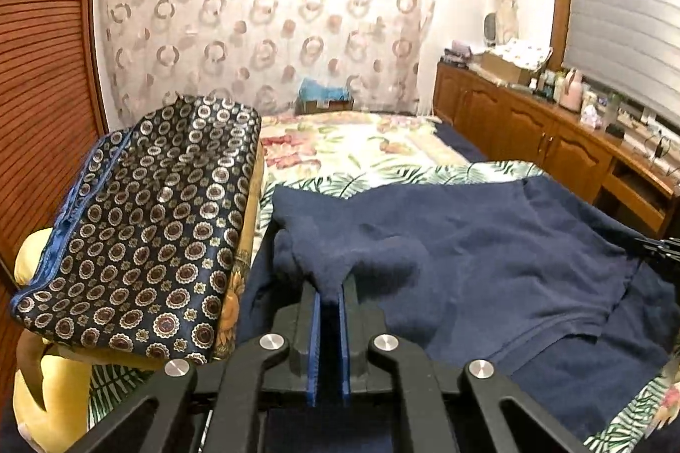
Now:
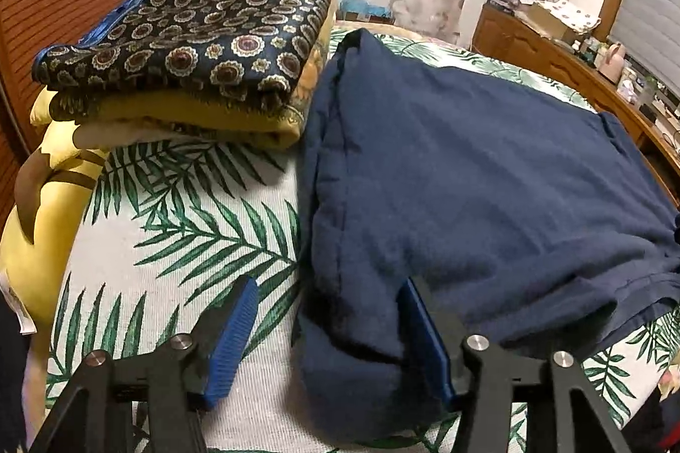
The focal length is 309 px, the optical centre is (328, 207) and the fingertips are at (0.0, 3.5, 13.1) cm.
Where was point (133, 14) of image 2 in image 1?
[76, 237]
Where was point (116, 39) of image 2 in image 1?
[67, 276]
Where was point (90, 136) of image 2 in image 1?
[70, 353]
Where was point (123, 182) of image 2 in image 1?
[110, 400]
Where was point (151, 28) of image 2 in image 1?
[92, 267]
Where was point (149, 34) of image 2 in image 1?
[92, 276]
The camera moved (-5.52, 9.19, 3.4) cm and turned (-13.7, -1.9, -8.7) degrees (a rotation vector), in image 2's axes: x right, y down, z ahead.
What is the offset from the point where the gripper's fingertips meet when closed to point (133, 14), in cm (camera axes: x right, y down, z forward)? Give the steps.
In image 1: (76, 237)
Lens distortion: too large to triangulate
Depth by eye ≈ 16.3 cm
Right of the camera ≈ -14.8 cm
Down from the camera ≈ -14.7 cm
From the fingertips = (right, down, depth) - fingertips = (-14.8, -14.7, 16.3) - (0.0, 3.5, 13.1) = (-14.8, -18.2, 3.2) cm
Between the fingers? no
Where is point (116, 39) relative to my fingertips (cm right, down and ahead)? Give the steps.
In image 1: (67, 276)
Lens distortion: too large to triangulate
Depth by eye ≈ 14.7 cm
Right of the camera ≈ -14.3 cm
Down from the camera ≈ -11.3 cm
From the fingertips = (right, down, depth) - fingertips = (-14.3, -11.3, 14.7) - (0.0, 3.5, 13.1) = (-14.3, -14.8, 1.6) cm
Between the fingers? no
